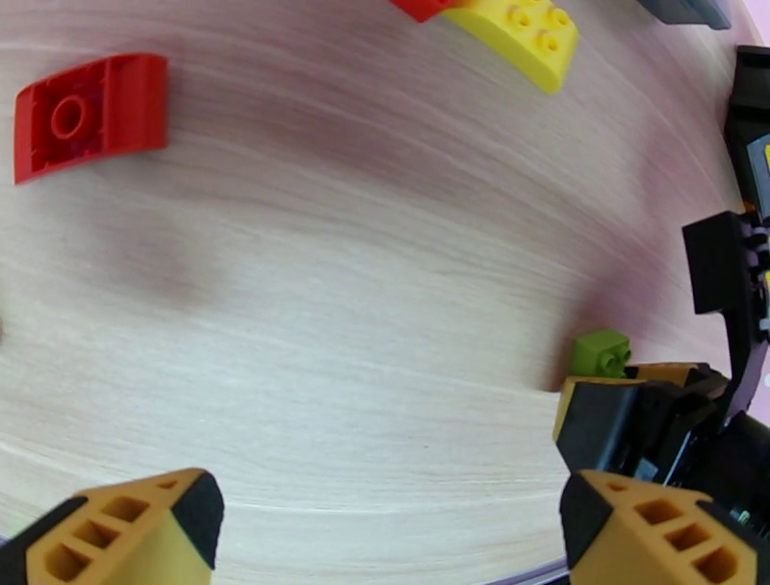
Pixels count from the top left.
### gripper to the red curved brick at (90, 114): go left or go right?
Left.

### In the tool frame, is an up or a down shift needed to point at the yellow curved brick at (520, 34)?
Up.

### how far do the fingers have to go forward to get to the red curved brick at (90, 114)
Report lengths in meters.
0.04 m.

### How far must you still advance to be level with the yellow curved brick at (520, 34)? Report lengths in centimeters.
10 cm.

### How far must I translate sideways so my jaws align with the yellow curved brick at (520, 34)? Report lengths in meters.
Right 0.05 m.

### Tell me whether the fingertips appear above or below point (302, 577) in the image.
Above.

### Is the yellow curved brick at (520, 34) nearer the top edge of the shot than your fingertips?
Yes.

